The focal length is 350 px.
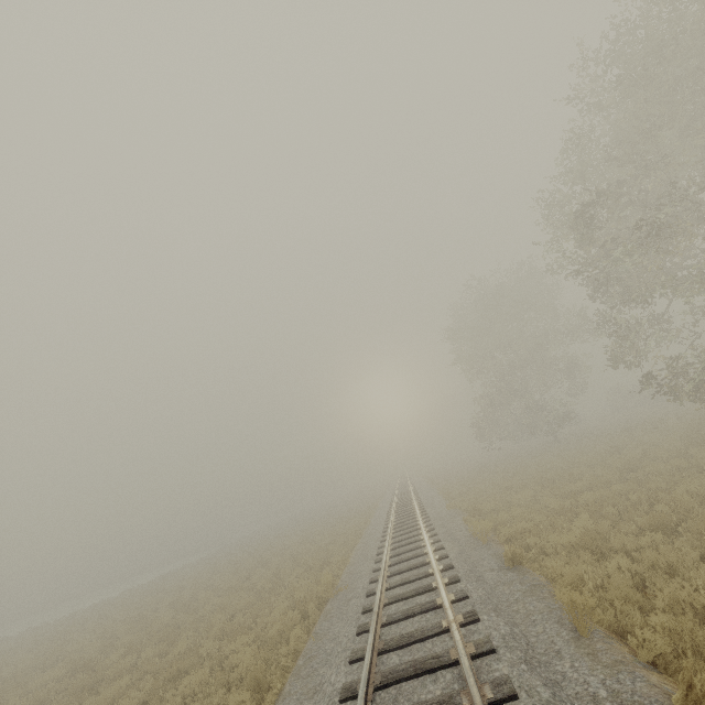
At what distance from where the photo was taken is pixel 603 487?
43.8ft

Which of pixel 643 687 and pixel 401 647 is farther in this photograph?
pixel 401 647

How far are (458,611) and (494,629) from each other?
116 cm

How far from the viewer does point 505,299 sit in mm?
32594

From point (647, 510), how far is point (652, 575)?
443 cm

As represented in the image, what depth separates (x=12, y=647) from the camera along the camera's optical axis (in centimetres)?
2384

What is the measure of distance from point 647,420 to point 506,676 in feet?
94.8

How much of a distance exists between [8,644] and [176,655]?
95.2 feet

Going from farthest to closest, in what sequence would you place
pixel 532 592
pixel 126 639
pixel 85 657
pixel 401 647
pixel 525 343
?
pixel 525 343, pixel 126 639, pixel 85 657, pixel 532 592, pixel 401 647

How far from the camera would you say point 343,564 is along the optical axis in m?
14.8

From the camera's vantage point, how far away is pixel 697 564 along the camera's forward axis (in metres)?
6.64

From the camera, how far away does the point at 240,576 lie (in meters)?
21.3

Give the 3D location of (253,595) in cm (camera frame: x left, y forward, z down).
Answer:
(438, 1566, 1079)

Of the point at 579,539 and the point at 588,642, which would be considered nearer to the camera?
the point at 588,642

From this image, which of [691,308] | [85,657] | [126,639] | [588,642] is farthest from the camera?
[691,308]

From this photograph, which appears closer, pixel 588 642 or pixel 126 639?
pixel 588 642

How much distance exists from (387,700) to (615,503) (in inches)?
388

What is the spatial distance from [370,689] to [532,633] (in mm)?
2722

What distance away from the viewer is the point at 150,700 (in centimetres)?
891
